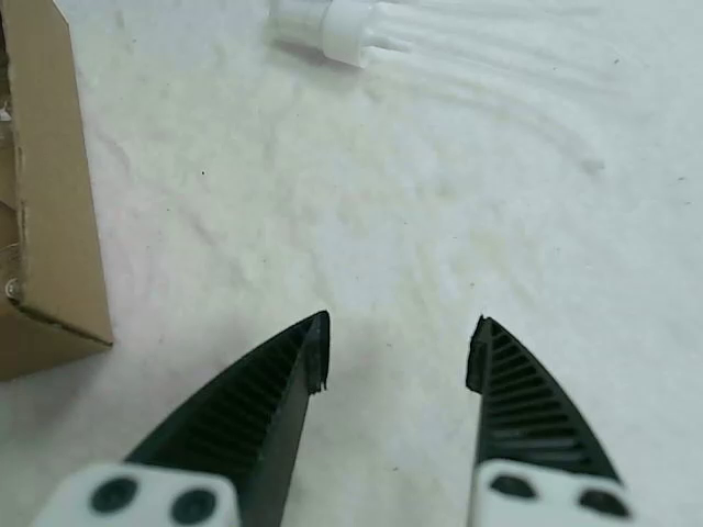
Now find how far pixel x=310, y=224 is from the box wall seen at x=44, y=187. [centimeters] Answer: approximately 8.8 cm
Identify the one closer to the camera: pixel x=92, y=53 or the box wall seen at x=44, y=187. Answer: the box wall seen at x=44, y=187
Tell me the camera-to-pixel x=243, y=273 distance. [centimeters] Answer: approximately 18.5 cm
